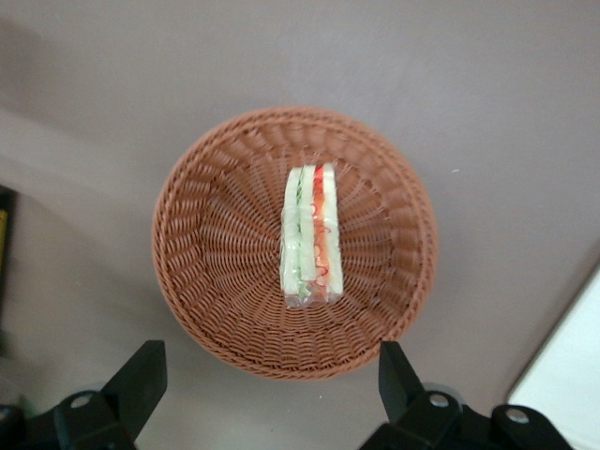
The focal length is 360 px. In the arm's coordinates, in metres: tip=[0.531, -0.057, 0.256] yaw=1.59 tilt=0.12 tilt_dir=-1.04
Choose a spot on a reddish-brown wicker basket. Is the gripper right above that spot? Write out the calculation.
Reddish-brown wicker basket: pixel (217, 215)
Where the gripper would land: (305, 251)
Offset right in the image ≈ -0.109 m
Offset up in the image ≈ 0.012 m
Image right, in the arm's axes = (cos(yaw), sin(yaw)) = (cos(1.59), sin(1.59)) = (-0.019, 1.000)
Image up, in the arm's axes = (-sin(yaw), cos(yaw)) = (-1.000, -0.019)
Move = offset right × image right + offset up × image up = -0.109 × (-0.019, 1.000) + 0.012 × (-1.000, -0.019) = (-0.010, -0.109) m
Goal = tip + move = (0.531, -0.057) + (-0.010, -0.109) = (0.521, -0.166) m
Distance to move = √((-0.010)² + (-0.109)²) = 0.109 m
Lined up (within 0.02 m)? 0.109 ≥ 0.02, so no
